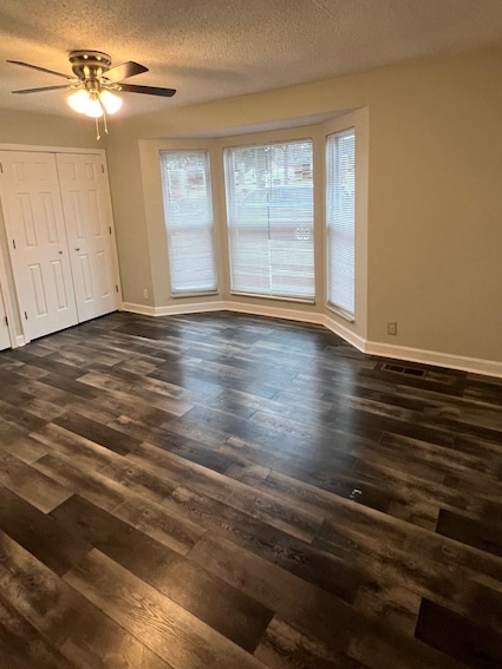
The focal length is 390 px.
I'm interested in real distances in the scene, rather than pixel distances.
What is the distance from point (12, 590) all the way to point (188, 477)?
34.2 inches

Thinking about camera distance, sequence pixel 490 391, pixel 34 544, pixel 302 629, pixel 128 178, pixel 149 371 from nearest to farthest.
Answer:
pixel 302 629 → pixel 34 544 → pixel 490 391 → pixel 149 371 → pixel 128 178

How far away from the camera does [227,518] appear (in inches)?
82.1

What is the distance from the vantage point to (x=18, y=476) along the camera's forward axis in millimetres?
2432

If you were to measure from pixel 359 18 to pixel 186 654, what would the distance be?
2.97 meters

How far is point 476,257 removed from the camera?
2.93 meters

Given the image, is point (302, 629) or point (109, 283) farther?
point (109, 283)

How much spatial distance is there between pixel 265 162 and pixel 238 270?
1.41 meters

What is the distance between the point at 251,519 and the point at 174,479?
51 cm

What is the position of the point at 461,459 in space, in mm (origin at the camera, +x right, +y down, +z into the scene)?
(1192, 666, 2358)

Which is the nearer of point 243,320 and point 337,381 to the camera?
point 337,381

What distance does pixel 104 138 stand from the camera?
4.57 meters

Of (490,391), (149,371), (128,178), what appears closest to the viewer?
(490,391)

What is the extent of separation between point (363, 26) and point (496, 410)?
2.61 meters

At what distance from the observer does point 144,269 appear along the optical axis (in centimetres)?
498

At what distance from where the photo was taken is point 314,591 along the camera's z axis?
1739mm

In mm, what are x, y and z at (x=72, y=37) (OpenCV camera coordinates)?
(-1028, -1723, 1986)

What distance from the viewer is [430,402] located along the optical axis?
2.88m

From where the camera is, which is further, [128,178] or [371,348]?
[128,178]

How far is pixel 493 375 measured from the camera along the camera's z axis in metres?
3.17

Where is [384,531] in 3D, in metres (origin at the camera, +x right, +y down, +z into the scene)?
(0.61, 0.86, 1.97)

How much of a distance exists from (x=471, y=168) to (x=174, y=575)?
10.2 ft

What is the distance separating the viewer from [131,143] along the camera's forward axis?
4401mm
